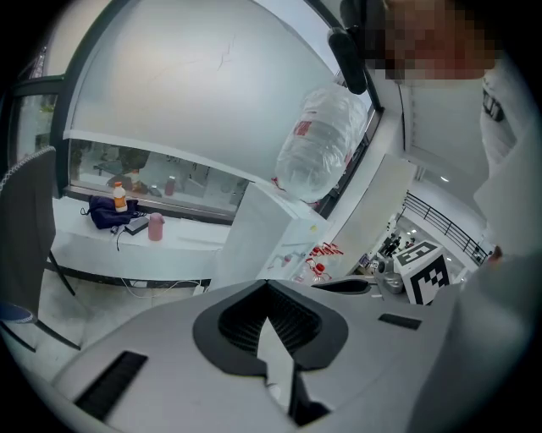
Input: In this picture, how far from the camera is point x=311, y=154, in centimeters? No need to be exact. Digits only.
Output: 37
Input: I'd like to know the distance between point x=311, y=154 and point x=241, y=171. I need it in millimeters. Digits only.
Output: 601
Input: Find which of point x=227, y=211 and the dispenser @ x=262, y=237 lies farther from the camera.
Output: point x=227, y=211
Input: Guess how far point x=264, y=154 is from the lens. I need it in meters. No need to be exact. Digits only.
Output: 0.87
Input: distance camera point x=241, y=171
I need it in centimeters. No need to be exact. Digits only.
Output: 87
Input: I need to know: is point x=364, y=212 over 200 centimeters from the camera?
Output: no
